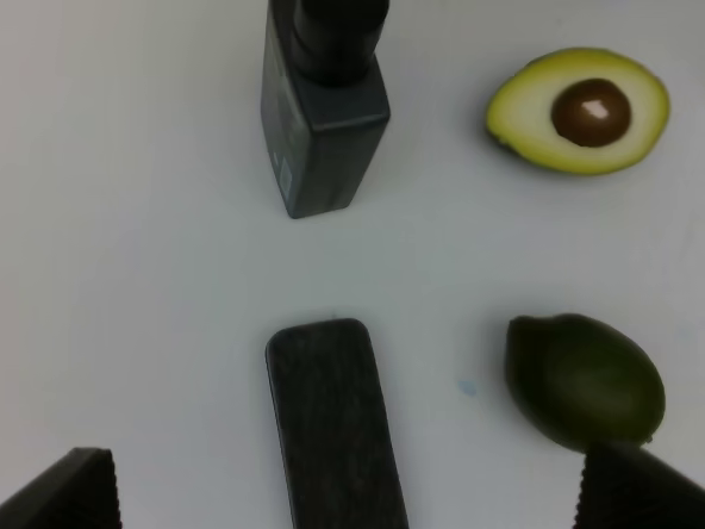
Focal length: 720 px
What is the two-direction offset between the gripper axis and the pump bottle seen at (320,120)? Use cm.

Left by 0.6 centimeters / up by 2.9 centimeters

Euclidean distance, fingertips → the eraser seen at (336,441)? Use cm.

21.7 centimeters

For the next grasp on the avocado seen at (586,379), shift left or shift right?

Right

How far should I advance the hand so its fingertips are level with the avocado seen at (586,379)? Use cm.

17.7 centimeters

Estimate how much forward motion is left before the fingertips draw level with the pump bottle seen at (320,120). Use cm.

17.1 centimeters

